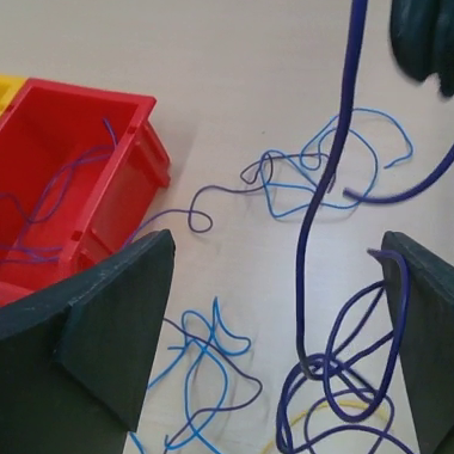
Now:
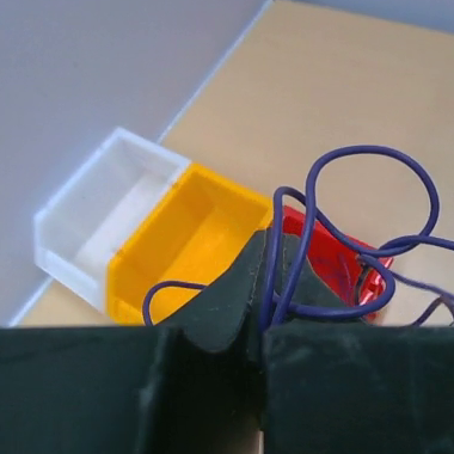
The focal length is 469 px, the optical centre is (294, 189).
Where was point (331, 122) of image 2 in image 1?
[110, 20]
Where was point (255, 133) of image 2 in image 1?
[24, 47]
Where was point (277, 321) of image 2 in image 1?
on the gripper
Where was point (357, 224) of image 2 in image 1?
hidden
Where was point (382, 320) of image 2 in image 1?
[177, 188]
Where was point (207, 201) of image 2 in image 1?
out of view
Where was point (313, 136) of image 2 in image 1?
[90, 37]
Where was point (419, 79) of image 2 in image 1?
out of view
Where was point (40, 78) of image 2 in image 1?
out of view
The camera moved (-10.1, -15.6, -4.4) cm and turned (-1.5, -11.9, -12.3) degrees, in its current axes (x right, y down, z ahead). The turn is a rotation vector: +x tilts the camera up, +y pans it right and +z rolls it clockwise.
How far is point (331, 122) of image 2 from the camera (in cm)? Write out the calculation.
Match in image 1: (110, 20)
Lens distortion: small
With the camera's turn undone = (110, 20) rotated by (1.5, 11.9, 12.3) degrees = (252, -9)
Disparity in y = -9 − 122 = -131 px
Pixels from centre = -9 − 189 = -198 px
Depth = (focal length × move down − pixels from centre × move ahead) ÷ disparity = (469 × (-15.6) − (-198) × (-4.4)) ÷ (-131) = (-7316.4 − 871.2) ÷ (-131) = -8187.6 ÷ (-131) = 62.5 cm
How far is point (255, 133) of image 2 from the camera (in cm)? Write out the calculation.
Match in image 1: (24, 47)
Lens distortion: small
With the camera's turn undone = (24, 47) rotated by (1.5, 11.9, 12.3) degrees = (173, 5)
Disparity in y = 5 − 133 = -128 px
Pixels from centre = 5 − 189 = -184 px
Depth = (focal length × move down − pixels from centre × move ahead) ÷ disparity = (469 × (-15.6) − (-184) × (-4.4)) ÷ (-128) = (-7316.4 − 809.6) ÷ (-128) = -8126 ÷ (-128) = 63.5 cm
